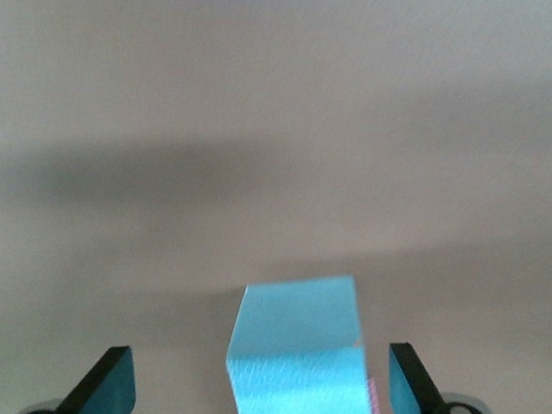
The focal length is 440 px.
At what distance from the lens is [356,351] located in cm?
16.5

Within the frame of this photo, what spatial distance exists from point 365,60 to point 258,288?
0.421ft

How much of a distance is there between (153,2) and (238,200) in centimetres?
9.9

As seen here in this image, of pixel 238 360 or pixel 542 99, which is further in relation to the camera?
pixel 542 99

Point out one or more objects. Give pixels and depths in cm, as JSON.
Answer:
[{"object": "light blue block", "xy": [300, 365], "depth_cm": 16.7}]

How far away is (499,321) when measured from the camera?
23.6 cm

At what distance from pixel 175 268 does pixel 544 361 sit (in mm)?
215

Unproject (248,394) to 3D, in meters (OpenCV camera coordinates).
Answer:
(-0.011, 0.073, 0.172)

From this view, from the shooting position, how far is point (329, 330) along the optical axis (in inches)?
7.27

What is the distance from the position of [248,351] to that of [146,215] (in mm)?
94

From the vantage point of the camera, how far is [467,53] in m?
0.189

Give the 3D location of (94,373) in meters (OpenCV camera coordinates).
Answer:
(-0.054, 0.049, 0.132)

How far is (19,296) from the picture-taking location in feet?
0.828

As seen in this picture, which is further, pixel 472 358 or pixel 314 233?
pixel 472 358

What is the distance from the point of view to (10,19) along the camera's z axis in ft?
0.653

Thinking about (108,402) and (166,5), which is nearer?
(108,402)

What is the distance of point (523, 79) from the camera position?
0.191 meters

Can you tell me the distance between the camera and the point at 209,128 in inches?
8.26
